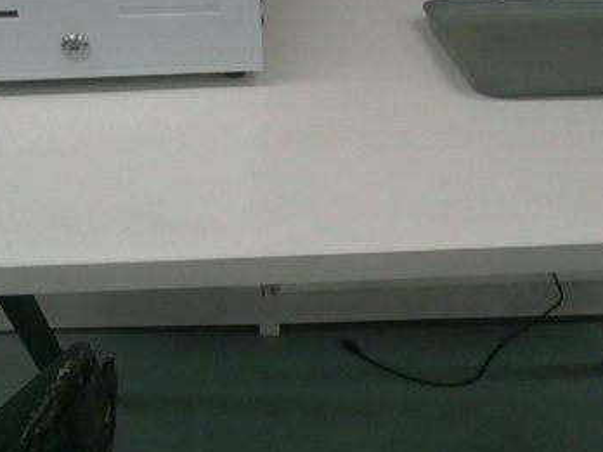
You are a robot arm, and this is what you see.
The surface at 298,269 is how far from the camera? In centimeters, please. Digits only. 38.9
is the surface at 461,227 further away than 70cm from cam No.
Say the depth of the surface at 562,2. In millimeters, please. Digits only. 773
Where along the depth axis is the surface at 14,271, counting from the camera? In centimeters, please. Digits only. 38.4
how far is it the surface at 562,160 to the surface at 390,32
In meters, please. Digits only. 0.319
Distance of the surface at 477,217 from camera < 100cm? Yes.
